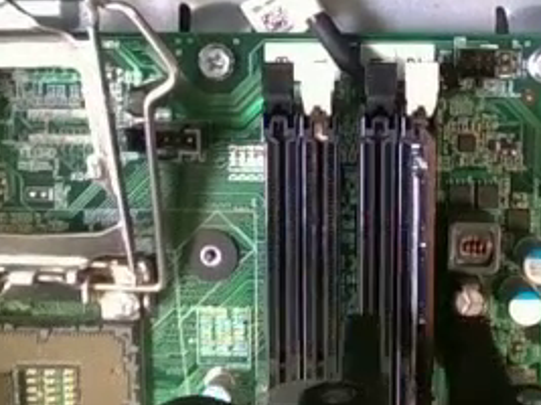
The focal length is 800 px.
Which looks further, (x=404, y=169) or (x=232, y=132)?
(x=232, y=132)

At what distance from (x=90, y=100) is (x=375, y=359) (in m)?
0.072

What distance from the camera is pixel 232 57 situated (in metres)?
0.173

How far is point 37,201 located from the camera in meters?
0.184

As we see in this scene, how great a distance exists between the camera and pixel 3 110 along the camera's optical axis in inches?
7.12

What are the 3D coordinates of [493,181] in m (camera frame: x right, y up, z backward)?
(0.049, 0.005, -0.173)

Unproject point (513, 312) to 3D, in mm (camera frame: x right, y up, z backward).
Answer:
(52, -24, -171)

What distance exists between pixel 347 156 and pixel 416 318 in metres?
0.035

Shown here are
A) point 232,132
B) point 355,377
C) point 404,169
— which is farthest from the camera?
point 232,132

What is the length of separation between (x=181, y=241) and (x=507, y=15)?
8.9 cm

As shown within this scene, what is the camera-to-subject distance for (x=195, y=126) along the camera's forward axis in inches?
6.92

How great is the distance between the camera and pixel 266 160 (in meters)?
0.171

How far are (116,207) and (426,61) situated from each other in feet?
0.244

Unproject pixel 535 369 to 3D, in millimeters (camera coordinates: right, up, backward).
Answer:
(60, -38, -181)

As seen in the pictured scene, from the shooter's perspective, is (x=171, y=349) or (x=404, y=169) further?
(x=171, y=349)

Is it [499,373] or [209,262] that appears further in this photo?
[209,262]

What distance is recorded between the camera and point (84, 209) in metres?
0.183

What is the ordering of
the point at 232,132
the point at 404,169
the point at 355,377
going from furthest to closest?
the point at 232,132, the point at 404,169, the point at 355,377

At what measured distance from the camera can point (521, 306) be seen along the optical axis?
0.170 meters

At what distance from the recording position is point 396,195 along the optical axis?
15.6 centimetres

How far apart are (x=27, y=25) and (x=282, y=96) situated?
1.92 inches

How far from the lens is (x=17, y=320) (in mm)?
191
